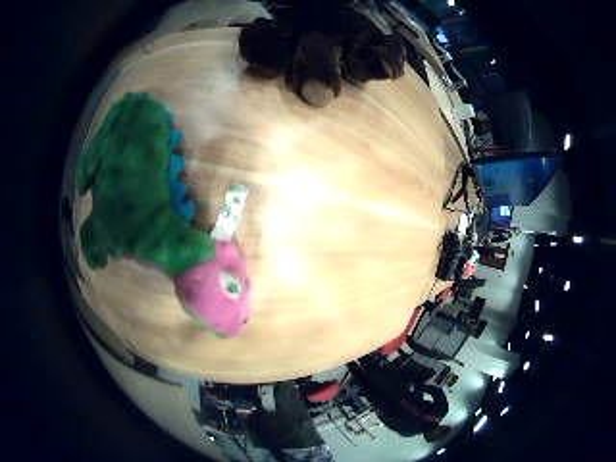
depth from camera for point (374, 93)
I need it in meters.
0.180
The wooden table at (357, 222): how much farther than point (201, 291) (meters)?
0.116
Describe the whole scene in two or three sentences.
A wide fisheye camera looks over a light wood tabletop holding a green, pink and blue stuffed animal with a white tag, and a dark brown furry object at the top. Beyond the table is a cluttered indoor room with red and black items, a blue panel and many small bright ceiling lights. The corners of the picture are black around the circular view.
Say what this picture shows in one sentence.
A fisheye view shows a green plush toy with a pink head and blue spikes lying on a light wooden surface, with a dark brown furry object near the top edge.
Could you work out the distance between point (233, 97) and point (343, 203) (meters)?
0.165
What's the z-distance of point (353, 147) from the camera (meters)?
0.169
